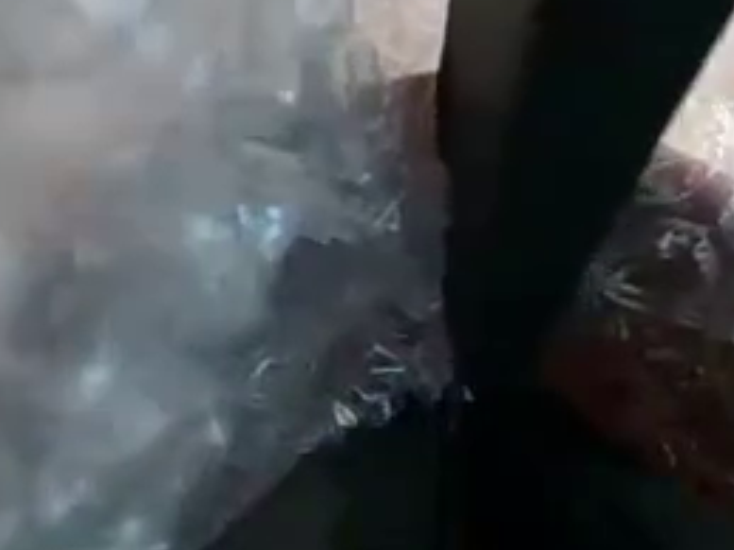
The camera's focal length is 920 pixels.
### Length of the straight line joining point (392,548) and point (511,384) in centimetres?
3.3 cm

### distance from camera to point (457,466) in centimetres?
9.0 cm

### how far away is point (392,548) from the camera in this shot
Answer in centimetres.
6.1 cm

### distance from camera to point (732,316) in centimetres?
10.5 cm

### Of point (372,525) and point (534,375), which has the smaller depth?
point (372,525)

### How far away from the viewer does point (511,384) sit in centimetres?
9.0 cm

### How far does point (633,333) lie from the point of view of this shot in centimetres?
10.4 cm

